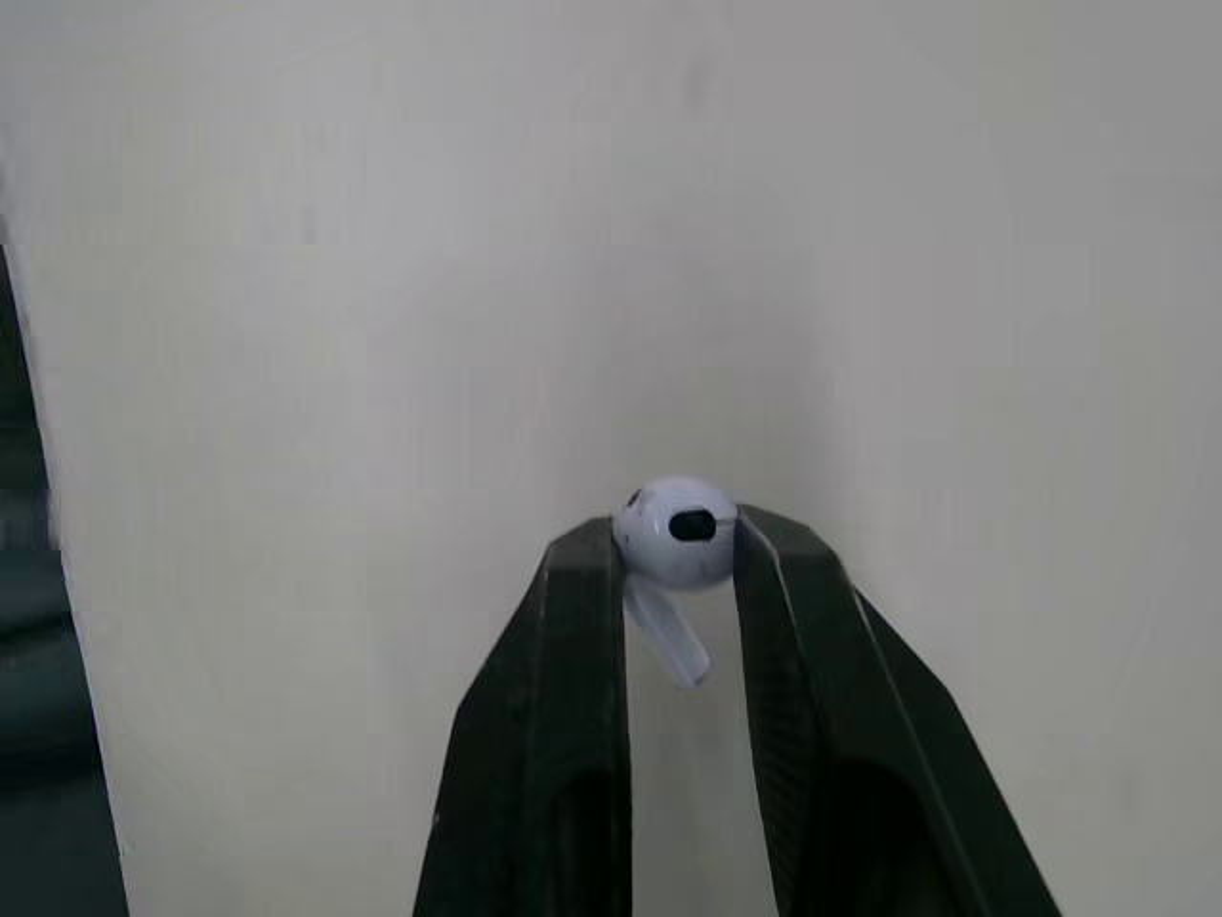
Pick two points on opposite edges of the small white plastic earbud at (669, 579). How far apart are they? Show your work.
Actual size ≈ 2.5 cm
Edge pixels: (664, 664), (677, 477)
Size in pixels = √((677 - 664)² + (664 - 477)²) = 187 px
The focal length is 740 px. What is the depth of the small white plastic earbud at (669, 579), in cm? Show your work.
Depth = focal length × actual size / size in pixels = 740 × 2.5 / 187 = 9.9 cm
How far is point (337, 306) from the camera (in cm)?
13.4
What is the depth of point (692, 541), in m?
0.093
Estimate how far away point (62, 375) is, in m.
0.131
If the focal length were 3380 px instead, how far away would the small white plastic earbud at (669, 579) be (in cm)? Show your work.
Depth = focal length × actual size / size in pixels = 3380 × 2.5 / 187 = 45.2 cm
